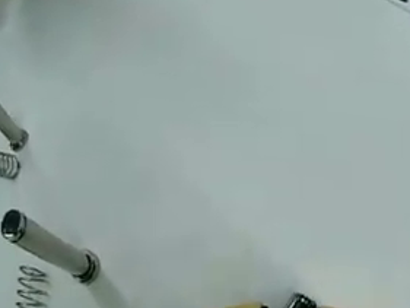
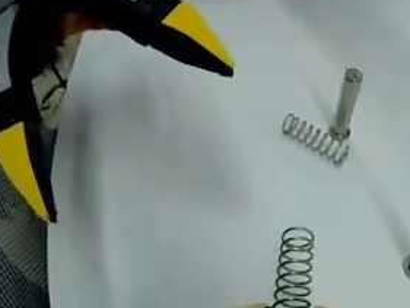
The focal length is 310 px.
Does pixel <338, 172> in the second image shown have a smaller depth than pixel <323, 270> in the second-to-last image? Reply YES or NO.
NO.
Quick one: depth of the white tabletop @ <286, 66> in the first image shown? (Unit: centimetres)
19.6
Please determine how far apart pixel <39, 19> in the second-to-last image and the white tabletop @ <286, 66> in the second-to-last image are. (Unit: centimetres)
30.2
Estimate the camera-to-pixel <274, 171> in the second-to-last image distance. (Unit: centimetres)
15.3
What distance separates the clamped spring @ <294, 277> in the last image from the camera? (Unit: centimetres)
15.9
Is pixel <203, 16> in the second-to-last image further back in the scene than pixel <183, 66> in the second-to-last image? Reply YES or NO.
YES.
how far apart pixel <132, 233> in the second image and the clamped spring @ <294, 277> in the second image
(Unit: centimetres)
10.6
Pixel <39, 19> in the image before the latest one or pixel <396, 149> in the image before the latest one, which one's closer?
pixel <396, 149> in the image before the latest one
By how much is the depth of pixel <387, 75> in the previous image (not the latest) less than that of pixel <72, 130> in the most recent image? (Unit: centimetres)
8.9
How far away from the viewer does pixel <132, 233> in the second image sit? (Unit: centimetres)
19.5
